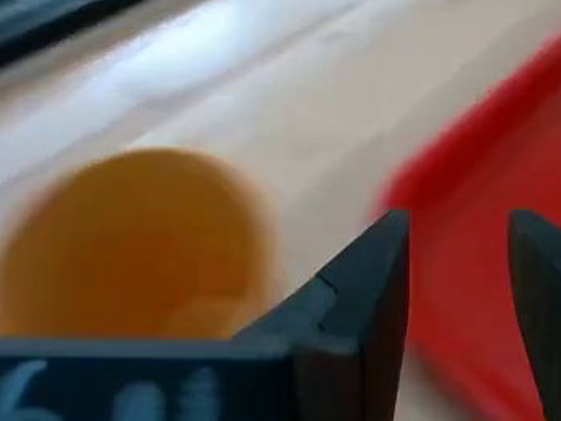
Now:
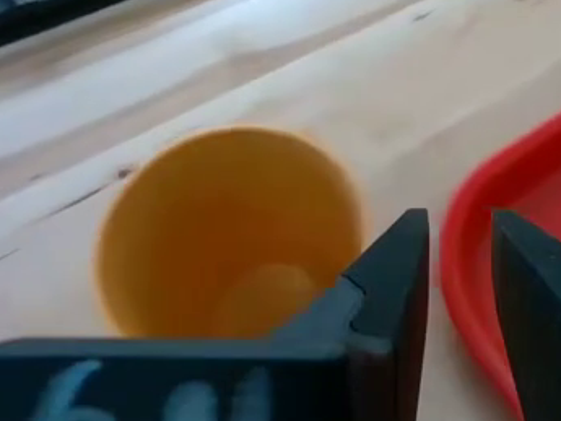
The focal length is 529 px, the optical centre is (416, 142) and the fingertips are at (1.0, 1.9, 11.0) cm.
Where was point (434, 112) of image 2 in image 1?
[353, 126]
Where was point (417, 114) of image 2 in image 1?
[336, 131]
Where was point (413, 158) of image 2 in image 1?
[335, 173]
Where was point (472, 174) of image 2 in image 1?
[392, 177]
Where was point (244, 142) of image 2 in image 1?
[149, 162]
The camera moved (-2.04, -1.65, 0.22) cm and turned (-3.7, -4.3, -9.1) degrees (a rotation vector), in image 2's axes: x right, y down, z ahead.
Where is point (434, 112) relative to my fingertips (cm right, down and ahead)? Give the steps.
In image 1: (353, 126)
Lens distortion: small
Without the rotation = (353, 126) rotated by (3.7, 4.3, 9.1) degrees = (399, 85)
Disparity in x = 399 - 434 = -35 px
Pixels from centre = 399 - 416 = -17 px
Depth = (focal length × move right - pixels from centre × move ahead) / disparity = (529 × (-2.04) - (-17) × 0.22) / (-35) = (-1079.16 - (-3.74)) / (-35) = -1075.42 / (-35) = 30.7 cm
Right of the camera = (x - centre x) × depth / focal length = (434 - 416) × 30.7 / 529 = 1.0 cm
Down from the camera = (y - centre y) × depth / focal length = (112 - 142) × 30.7 / 529 = -1.7 cm
Offset = (right, down, depth) - fingertips = (1.0, -1.7, 30.7) - (1.0, 1.9, 11.0) = (0.0, -3.6, 19.7) cm
Would closing now pinch that exact spot? no
